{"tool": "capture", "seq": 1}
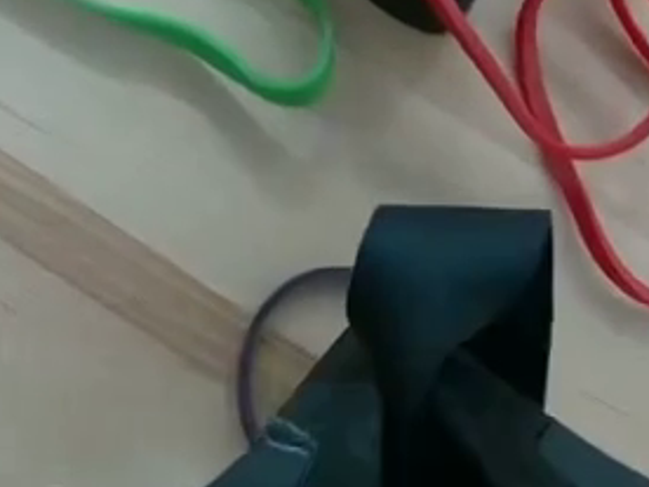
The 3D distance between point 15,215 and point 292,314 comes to 4.9 cm.
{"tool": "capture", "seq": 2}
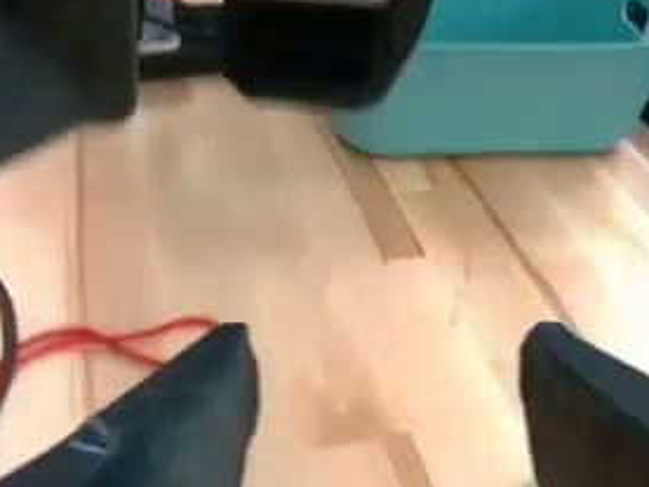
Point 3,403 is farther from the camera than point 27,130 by 17.1 cm.
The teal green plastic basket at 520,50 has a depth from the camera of 39.0 cm.
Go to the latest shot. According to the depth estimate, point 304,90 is 16.8 cm from the camera.
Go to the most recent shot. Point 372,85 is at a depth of 16.6 cm.
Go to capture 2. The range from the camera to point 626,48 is 39.7 cm.
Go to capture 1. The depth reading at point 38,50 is 12.6 cm.
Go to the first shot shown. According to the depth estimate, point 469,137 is 12.2 cm from the camera.
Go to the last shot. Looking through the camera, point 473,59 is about 39.3 cm away.
